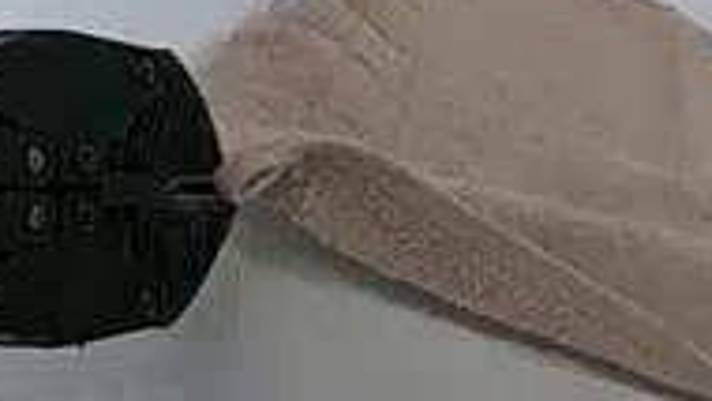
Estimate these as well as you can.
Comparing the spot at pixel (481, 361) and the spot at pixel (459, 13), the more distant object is the spot at pixel (459, 13).
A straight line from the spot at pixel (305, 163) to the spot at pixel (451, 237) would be 0.055 m long.
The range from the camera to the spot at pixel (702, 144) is 0.381 m.
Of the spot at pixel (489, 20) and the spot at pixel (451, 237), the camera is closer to the spot at pixel (451, 237).
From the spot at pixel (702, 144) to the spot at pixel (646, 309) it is 0.123 m.
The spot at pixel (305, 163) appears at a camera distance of 0.267 m.
